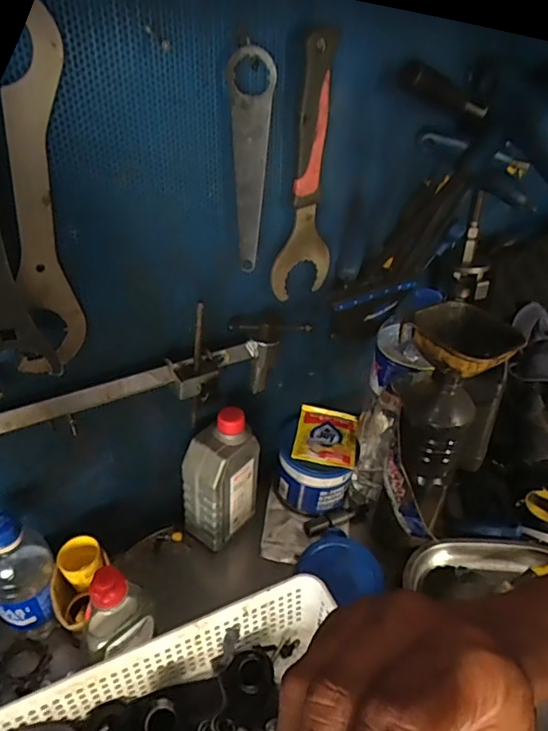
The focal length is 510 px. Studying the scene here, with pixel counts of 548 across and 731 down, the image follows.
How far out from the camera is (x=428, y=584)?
0.61m

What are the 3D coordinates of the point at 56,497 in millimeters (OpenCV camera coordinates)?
(-225, 136, 529)

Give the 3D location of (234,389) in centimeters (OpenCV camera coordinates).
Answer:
(-4.5, 2.8, 59.0)

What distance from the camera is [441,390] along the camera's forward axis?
20.61 inches

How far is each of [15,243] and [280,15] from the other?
0.28m

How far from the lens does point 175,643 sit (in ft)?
1.57

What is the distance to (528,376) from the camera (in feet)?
2.45

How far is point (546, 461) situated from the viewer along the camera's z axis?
26.94 inches

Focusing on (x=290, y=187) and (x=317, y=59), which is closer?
(x=317, y=59)

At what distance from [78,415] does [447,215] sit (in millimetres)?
466

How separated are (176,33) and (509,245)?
20.45 inches

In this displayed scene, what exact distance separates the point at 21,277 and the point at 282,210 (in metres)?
0.25

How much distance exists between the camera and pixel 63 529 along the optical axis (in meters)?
0.55

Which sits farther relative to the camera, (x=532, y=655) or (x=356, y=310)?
(x=356, y=310)

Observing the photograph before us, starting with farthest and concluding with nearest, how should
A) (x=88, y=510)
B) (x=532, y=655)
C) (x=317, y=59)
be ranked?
(x=88, y=510)
(x=317, y=59)
(x=532, y=655)

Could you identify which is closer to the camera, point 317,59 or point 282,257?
point 317,59

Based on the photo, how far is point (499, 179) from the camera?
1.636ft

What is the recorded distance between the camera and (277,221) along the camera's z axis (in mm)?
513

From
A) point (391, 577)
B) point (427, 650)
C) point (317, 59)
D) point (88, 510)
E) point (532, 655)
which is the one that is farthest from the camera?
point (391, 577)

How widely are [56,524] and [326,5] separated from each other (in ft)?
1.84

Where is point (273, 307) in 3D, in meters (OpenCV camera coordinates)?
(0.000, -0.064, 0.558)

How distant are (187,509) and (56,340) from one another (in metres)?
0.28

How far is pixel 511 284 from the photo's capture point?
30.57 inches
